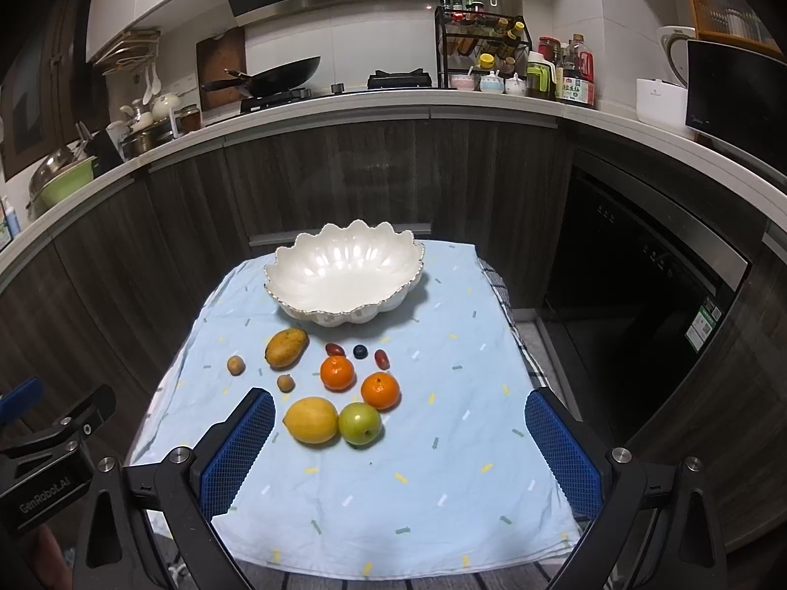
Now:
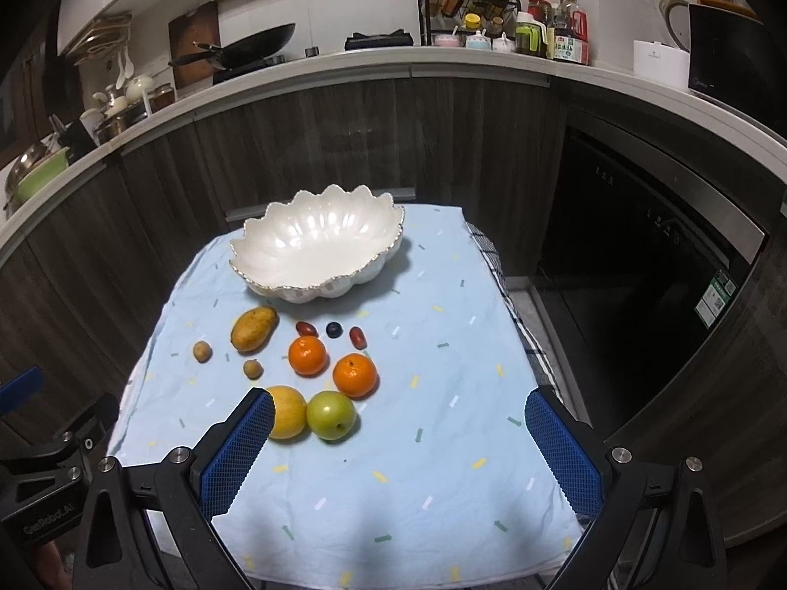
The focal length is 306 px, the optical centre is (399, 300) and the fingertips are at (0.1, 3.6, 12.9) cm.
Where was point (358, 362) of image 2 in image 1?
[385, 379]
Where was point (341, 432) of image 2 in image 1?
[368, 438]
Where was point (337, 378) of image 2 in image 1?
[365, 393]
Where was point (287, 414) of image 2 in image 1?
[322, 422]
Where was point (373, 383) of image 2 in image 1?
[397, 398]
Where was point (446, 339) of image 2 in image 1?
[459, 363]
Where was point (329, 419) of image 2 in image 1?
[359, 426]
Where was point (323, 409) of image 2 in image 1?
[354, 417]
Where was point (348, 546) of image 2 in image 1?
[371, 538]
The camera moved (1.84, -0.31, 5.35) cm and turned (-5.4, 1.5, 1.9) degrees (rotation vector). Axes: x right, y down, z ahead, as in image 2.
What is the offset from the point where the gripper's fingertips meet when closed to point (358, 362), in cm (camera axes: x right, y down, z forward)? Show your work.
Match in image 1: (385, 379)
Lens distortion: small
Without the rotation = (385, 379) rotated by (5.4, -1.5, -1.9) degrees = (379, 350)
Shift in x = 379 - 358 = 21 px
Pixels from centre = 379 - 399 = -20 px
Depth = (focal length * move right - pixels from centre * move ahead) / shift = (306 * 1.84 - (-20) * 5.35) / 21 = (563.04 - (-107)) / 21 = 670.04 / 21 = 31.9 cm
Right of the camera = (x - centre x) * depth / focal length = (358 - 399) * 31.9 / 306 = -4.3 cm
Down from the camera = (y - centre y) * depth / focal length = (362 - 300) * 31.9 / 306 = 6.5 cm
Offset = (right, down, depth) - fingertips = (-4.3, 6.5, 31.9) - (0.1, 3.6, 12.9) = (-4.4, 2.9, 19.0) cm
Between the fingers? no
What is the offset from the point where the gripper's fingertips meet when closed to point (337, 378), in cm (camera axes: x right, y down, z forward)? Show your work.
Match in image 1: (365, 393)
Lens distortion: too large to triangulate
Estimated depth ~ 30.6 cm
Right of the camera ~ -6.4 cm
Down from the camera ~ 8.1 cm
Offset = (right, down, depth) - fingertips = (-6.4, 8.1, 30.6) - (0.1, 3.6, 12.9) = (-6.5, 4.5, 17.7) cm
Between the fingers? no
